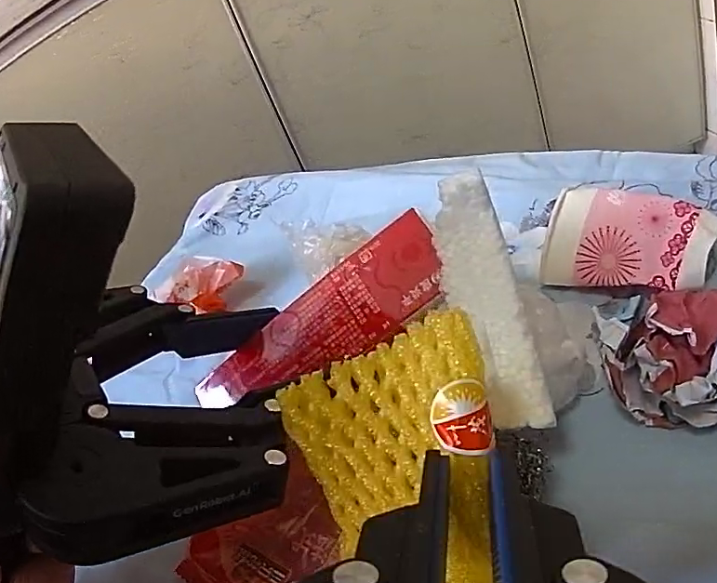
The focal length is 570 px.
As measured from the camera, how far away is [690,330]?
0.175 m

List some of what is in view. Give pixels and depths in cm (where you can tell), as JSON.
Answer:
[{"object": "yellow foam fruit net", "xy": [371, 420]}, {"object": "paper cup", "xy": [631, 253], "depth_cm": 24.0}]

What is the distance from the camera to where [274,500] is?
0.549ft

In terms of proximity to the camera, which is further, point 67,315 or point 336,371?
point 336,371

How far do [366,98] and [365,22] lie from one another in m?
0.115

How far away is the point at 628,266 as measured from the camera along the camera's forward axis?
24.1cm

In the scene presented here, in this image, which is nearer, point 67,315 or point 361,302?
point 67,315

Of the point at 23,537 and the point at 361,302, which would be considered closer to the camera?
the point at 23,537

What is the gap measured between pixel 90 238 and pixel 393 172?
0.984ft

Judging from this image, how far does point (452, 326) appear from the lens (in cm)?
13.5

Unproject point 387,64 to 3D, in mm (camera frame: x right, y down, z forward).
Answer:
(33, -332, 793)

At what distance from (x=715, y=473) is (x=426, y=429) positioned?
0.127 meters

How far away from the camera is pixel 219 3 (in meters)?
0.687

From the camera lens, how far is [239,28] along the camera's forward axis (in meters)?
0.714

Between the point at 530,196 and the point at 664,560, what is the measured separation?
0.724 feet

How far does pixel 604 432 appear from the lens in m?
0.209

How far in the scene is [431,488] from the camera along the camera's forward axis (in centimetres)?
10.1

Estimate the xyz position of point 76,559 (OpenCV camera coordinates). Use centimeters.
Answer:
(-8.1, 7.0, 13.1)
